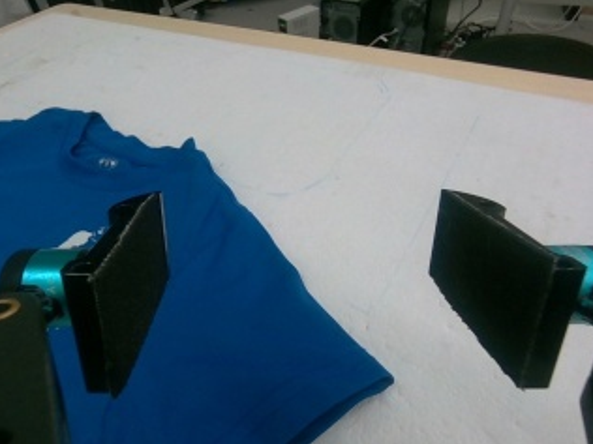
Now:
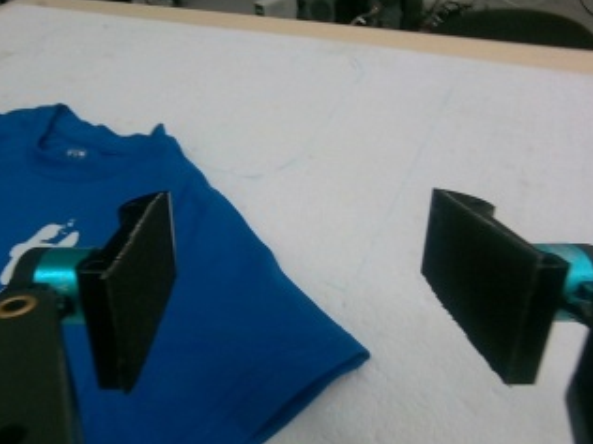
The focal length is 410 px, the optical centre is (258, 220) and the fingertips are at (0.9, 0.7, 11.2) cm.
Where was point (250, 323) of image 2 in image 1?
[274, 341]
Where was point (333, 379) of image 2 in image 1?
[355, 402]
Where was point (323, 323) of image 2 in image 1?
[347, 345]
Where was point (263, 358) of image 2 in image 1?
[287, 378]
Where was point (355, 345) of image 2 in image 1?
[379, 369]
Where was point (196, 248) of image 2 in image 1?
[222, 263]
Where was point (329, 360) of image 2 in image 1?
[352, 383]
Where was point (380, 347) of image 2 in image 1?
[403, 372]
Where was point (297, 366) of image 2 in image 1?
[319, 388]
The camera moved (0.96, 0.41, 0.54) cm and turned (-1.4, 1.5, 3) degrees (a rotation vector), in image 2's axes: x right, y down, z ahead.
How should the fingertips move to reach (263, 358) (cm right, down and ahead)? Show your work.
Match in image 1: (287, 378)
Lens distortion: small
With the camera's turn undone = (287, 378) rotated by (1.4, -1.5, -3) degrees = (284, 365)
Parallax in x = 284 - 263 = 21 px
Pixels from centre = 284 - 258 = 26 px
Depth = (focal length · move right - pixels from centre · move ahead) / parallax = (410 · 0.96 - 26 · 0.54) / 21 = (393.6 - 14.04) / 21 = 379.56 / 21 = 18.1 cm
Right of the camera = (x - centre x) · depth / focal length = (263 - 258) · 18.1 / 410 = 0.2 cm
Down from the camera = (y - centre y) · depth / focal length = (358 - 220) · 18.1 / 410 = 6.1 cm
Offset = (right, down, depth) - fingertips = (0.2, 6.1, 18.1) - (0.9, 0.7, 11.2) = (-0.7, 5.4, 6.9) cm
Would closing now pinch that exact spot? no
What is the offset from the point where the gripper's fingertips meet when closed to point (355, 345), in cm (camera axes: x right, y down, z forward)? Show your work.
Match in image 1: (379, 369)
Lens distortion: small
With the camera's turn undone = (379, 369) rotated by (1.4, -1.5, -3) degrees = (374, 351)
Parallax in x = 374 - 355 = 19 px
Pixels from centre = 374 - 258 = 116 px
Depth = (focal length · move right - pixels from centre · move ahead) / parallax = (410 · 0.96 - 116 · 0.54) / 19 = (393.6 - 62.64) / 19 = 330.96 / 19 = 17.4 cm
Right of the camera = (x - centre x) · depth / focal length = (355 - 258) · 17.4 / 410 = 4.1 cm
Down from the camera = (y - centre y) · depth / focal length = (345 - 220) · 17.4 / 410 = 5.3 cm
Offset = (right, down, depth) - fingertips = (4.1, 5.3, 17.4) - (0.9, 0.7, 11.2) = (3.2, 4.6, 6.2) cm
Would closing now pinch that exact spot? no
